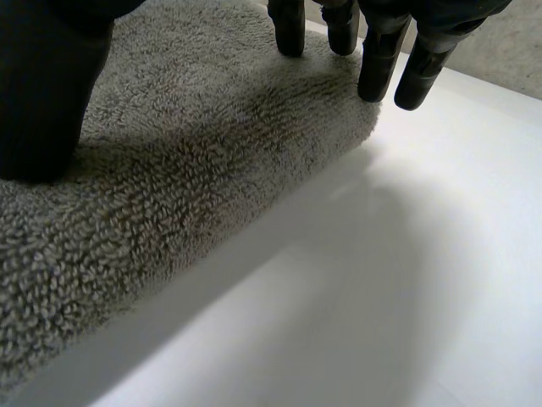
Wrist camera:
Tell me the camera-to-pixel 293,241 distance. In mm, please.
272mm
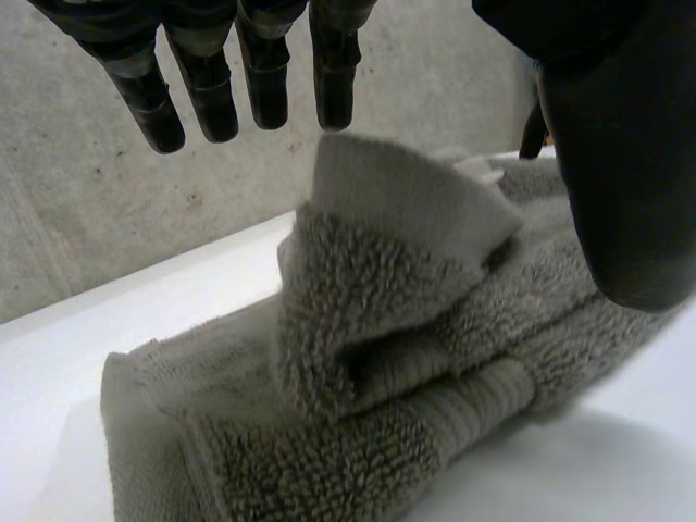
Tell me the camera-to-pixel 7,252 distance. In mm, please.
546mm
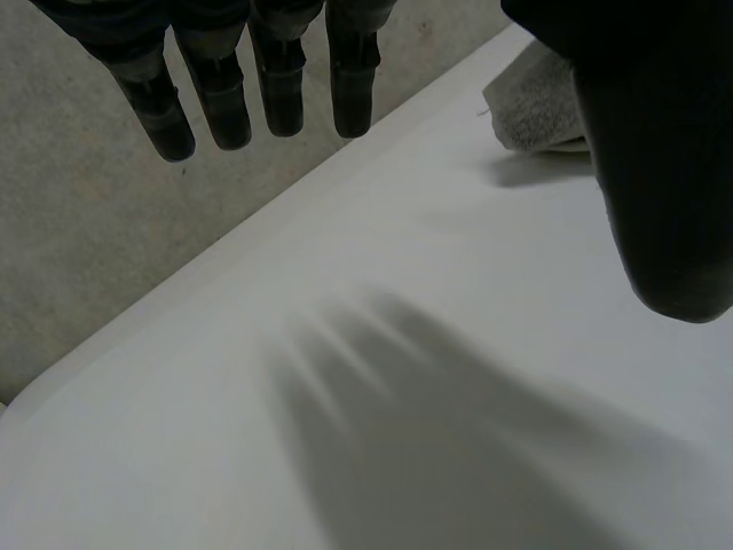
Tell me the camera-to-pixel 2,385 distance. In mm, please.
567mm
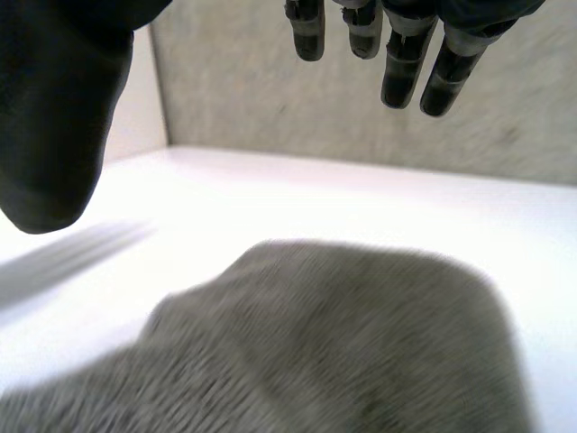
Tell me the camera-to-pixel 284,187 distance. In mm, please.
610mm
